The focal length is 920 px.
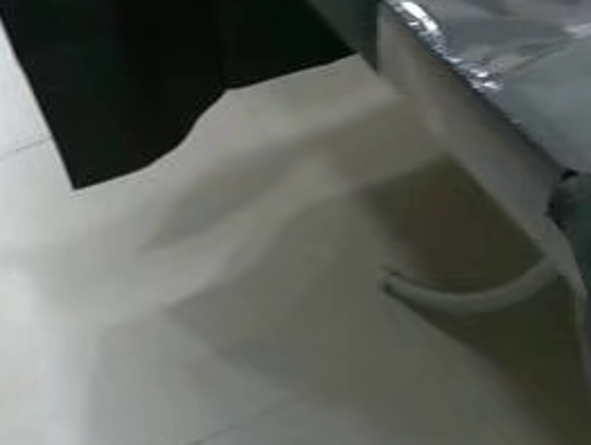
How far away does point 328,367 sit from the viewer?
36.89 inches

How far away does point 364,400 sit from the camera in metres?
0.909

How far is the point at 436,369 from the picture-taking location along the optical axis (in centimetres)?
92.2

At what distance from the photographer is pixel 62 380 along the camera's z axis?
3.176 ft

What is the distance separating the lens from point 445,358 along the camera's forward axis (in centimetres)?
92.9

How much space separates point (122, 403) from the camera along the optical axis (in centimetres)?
94.1

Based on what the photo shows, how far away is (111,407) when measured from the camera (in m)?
0.938

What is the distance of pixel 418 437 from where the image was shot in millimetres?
878

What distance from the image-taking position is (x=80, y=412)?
939mm
